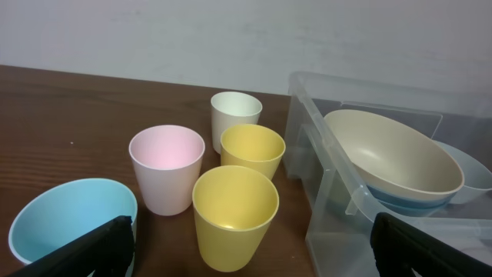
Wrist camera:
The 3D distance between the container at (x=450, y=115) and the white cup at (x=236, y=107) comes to 36.5 cm.
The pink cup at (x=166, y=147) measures 6.2 cm across.
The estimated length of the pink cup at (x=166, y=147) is 10.0 cm.
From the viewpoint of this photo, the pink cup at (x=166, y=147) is 29.4 cm away.
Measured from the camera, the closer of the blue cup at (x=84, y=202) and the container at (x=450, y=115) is the blue cup.
